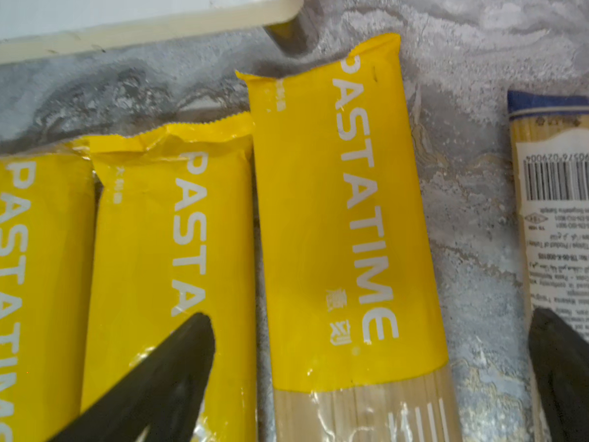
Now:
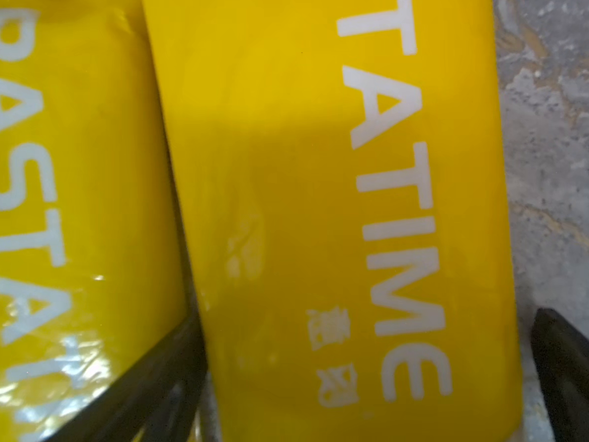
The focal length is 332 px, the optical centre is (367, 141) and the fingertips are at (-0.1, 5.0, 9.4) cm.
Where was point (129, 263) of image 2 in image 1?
[234, 275]
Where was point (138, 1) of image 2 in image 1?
[251, 145]
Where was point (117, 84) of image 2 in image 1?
[239, 183]
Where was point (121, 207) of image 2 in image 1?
[233, 245]
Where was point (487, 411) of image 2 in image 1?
[419, 349]
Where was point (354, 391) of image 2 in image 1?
[349, 336]
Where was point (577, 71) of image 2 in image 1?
[465, 172]
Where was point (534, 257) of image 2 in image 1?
[454, 277]
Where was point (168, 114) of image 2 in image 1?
[260, 198]
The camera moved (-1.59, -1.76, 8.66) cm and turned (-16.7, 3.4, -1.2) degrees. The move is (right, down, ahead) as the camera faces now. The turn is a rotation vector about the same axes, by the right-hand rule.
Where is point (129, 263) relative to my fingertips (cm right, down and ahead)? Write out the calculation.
Same point in image 1: (234, 275)
Lens distortion: small, but non-square pixels can throw off triangulation
Estimated depth ≈ 8.6 cm
Right of the camera ≈ -6.1 cm
Down from the camera ≈ 3.0 cm
From the fingertips = (right, down, depth) - fingertips = (-6.1, 3.0, 8.6) - (-0.1, 5.0, 9.4) = (-6.0, -2.0, -0.8) cm
If I closed now, would that point be between the fingertips? no
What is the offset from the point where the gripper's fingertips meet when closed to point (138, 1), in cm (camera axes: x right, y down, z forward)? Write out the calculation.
Same point in image 1: (251, 145)
Lens distortion: small
With the camera's turn undone = (251, 145) rotated by (16.7, -3.4, 1.2) degrees = (224, 42)
Parallax in x = 224 - 138 = 86 px
Pixels from centre = 224 - 367 = -143 px
Depth = (focal length * move right - pixels from centre * move ahead) / parallax = (332 * (-1.59) - (-143) * 8.66) / 86 = (-527.88 - (-1238.38)) / 86 = 710.5 / 86 = 8.3 cm
Right of the camera ≈ -5.7 cm
Down from the camera ≈ -3.3 cm
From the fingertips = (right, down, depth) - fingertips = (-5.7, -3.3, 8.3) - (-0.1, 5.0, 9.4) = (-5.6, -8.3, -1.1) cm
If I closed now, would that point be between the fingertips? no
